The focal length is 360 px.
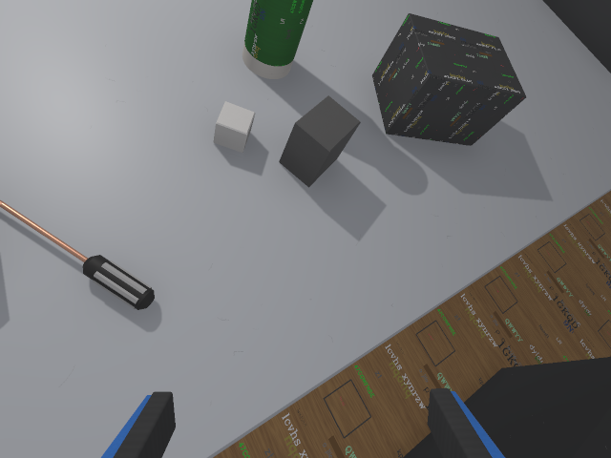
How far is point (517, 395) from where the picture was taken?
0.79 metres

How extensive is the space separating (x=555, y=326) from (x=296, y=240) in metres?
1.18

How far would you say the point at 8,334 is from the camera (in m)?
0.19

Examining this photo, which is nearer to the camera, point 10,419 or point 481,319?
point 10,419

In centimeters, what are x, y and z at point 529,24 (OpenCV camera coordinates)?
(34.7, -31.7, 55.1)

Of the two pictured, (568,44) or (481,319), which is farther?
(481,319)

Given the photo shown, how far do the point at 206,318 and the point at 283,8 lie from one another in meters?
0.23

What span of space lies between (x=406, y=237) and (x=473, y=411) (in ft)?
2.43

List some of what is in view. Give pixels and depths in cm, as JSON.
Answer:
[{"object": "block", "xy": [318, 140], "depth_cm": 25.0}, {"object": "box", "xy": [444, 82], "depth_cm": 29.2}, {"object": "cube", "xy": [233, 127], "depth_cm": 26.4}, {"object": "screwdriver", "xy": [100, 270], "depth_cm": 20.4}]

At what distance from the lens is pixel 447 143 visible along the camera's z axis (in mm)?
369

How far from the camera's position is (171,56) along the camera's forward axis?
1.002ft

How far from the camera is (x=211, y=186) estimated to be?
10.43 inches

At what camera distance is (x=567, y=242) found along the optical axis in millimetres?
1287

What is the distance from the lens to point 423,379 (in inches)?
35.32

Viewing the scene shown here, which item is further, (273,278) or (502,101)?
(502,101)

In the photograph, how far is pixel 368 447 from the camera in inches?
31.08

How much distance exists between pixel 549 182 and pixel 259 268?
0.35 m

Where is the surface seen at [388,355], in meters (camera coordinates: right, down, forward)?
(0.208, 0.319, 0.895)
